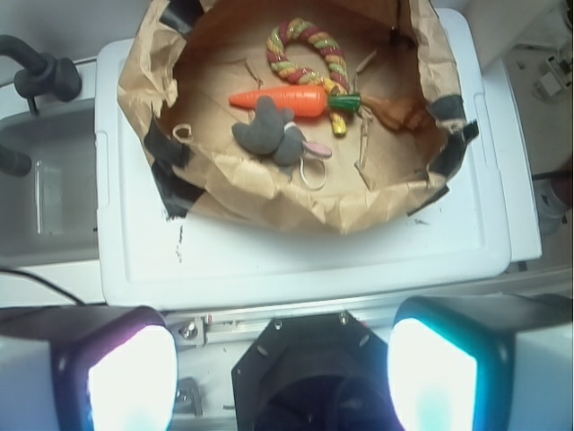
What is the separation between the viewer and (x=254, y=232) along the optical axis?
30.1 cm

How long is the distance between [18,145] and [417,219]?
490 millimetres

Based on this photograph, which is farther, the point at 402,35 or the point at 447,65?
the point at 402,35

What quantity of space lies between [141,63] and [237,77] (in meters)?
0.124

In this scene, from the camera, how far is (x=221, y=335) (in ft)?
1.006

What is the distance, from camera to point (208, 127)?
0.308 m

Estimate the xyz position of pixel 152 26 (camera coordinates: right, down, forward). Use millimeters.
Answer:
(-90, -145, 211)

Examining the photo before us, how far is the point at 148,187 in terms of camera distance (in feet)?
1.016

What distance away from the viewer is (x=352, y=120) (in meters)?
0.305

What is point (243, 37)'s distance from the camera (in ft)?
1.028

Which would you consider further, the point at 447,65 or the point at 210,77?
the point at 210,77

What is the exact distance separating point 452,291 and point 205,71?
350mm

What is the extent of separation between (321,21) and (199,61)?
139mm

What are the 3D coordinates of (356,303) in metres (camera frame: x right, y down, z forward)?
(0.085, 0.085, 0.299)

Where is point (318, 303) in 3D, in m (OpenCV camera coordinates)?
(0.047, 0.085, 0.301)

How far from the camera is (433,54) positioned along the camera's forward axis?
0.201 metres

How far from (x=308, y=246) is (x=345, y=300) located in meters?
0.067

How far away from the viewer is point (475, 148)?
1.002 feet

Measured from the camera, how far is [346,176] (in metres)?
0.300

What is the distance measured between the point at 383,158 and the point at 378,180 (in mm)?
23
